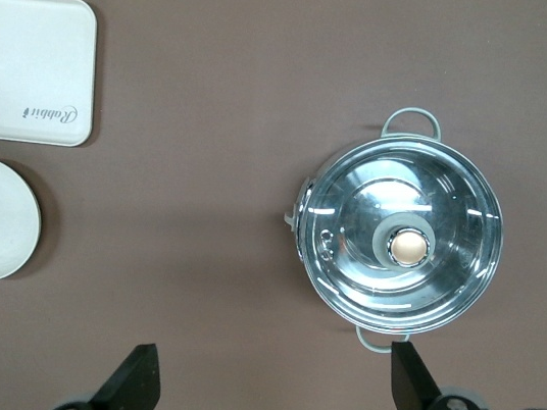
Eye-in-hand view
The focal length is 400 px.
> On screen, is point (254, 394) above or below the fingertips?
Below.
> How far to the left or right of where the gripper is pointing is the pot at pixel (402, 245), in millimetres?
Right: 121 millimetres.
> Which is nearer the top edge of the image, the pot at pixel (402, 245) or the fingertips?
The pot at pixel (402, 245).
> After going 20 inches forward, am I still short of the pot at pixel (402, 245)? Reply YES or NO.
NO.
